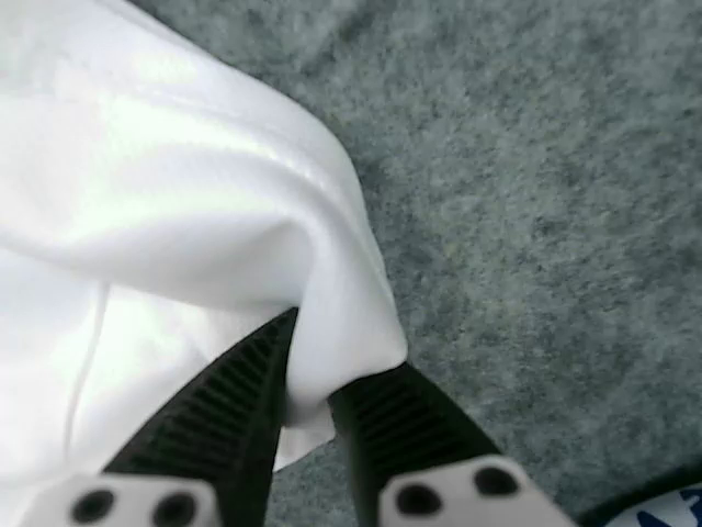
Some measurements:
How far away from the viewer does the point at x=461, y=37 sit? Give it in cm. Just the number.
9.3
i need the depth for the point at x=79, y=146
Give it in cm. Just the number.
9.5
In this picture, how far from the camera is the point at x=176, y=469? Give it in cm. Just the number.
8.1
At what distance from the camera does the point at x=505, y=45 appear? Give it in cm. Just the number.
9.4
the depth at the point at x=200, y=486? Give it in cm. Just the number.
7.7
